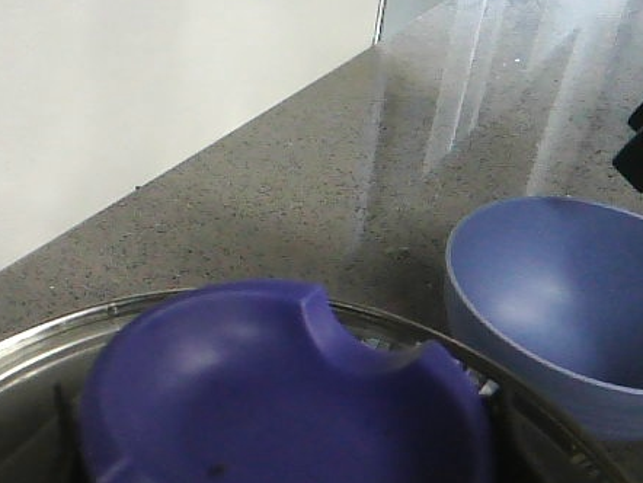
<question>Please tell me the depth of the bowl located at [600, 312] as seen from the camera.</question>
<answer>42.2 cm</answer>
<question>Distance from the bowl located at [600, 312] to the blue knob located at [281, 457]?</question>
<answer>35.5 cm</answer>
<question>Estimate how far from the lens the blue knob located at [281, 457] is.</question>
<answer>10.8 cm</answer>
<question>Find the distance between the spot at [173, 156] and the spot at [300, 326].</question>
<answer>43.4 cm</answer>
